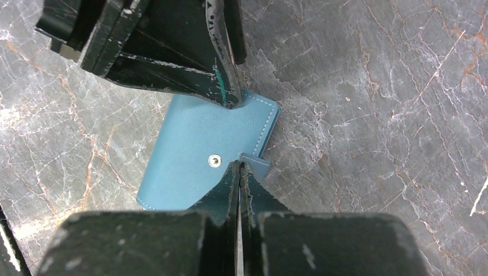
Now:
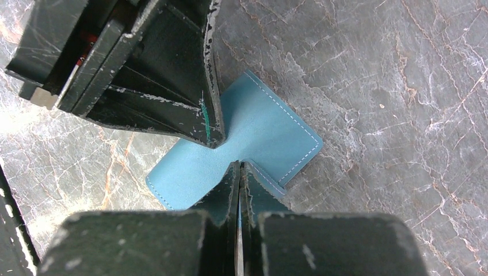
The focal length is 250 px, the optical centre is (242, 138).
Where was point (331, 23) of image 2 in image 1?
[299, 21]
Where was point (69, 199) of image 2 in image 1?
[51, 192]
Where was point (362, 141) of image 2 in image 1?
[330, 132]
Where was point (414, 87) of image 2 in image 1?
[376, 81]
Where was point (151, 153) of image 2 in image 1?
[130, 146]
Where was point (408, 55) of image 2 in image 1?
[371, 51]
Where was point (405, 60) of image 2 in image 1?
[368, 56]
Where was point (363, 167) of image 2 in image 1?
[332, 156]
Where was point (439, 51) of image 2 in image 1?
[398, 48]
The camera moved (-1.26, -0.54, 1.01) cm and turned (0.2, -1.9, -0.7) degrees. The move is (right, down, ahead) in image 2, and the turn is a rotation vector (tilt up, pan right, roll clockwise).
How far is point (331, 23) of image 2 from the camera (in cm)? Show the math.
Same point in image 1: (299, 21)
Lens distortion: small
Corrected for the turn = (299, 21) rotated by (-0.2, 1.9, 0.7) degrees = (309, 22)
Disparity in x = 309 − 331 = -22 px
Pixels from centre = 309 − 242 = 67 px
Depth = (focal length × move right − pixels from centre × move ahead) / disparity = (250 × (-1.26) − 67 × 1.01) / (-22) = (-315 − 67.67) / (-22) = -382.67 / (-22) = 17.4 cm
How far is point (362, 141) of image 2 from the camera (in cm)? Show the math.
Same point in image 1: (330, 132)
Lens distortion: small
Corrected for the turn = (330, 132) rotated by (-0.2, 1.9, 0.7) degrees = (339, 134)
Disparity in x = 339 − 362 = -23 px
Pixels from centre = 339 − 242 = 97 px
Depth = (focal length × move right − pixels from centre × move ahead) / disparity = (250 × (-1.26) − 97 × 1.01) / (-23) = (-315 − 97.97) / (-23) = -412.97 / (-23) = 18.0 cm
